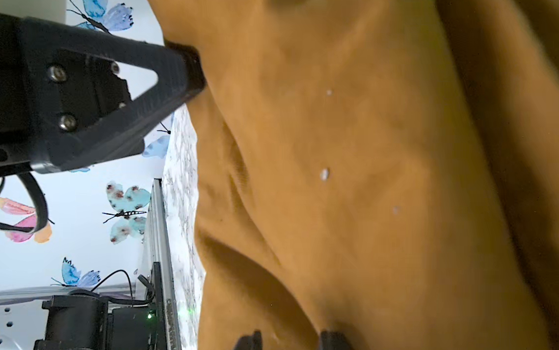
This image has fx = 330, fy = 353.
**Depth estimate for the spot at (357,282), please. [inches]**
~3.5 inches

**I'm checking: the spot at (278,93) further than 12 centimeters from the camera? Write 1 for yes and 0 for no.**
0

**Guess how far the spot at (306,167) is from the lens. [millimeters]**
~97 millimeters

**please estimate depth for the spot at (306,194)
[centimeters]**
~10.0 centimeters

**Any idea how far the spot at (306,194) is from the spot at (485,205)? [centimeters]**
~4.7 centimeters

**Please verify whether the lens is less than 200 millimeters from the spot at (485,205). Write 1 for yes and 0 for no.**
1

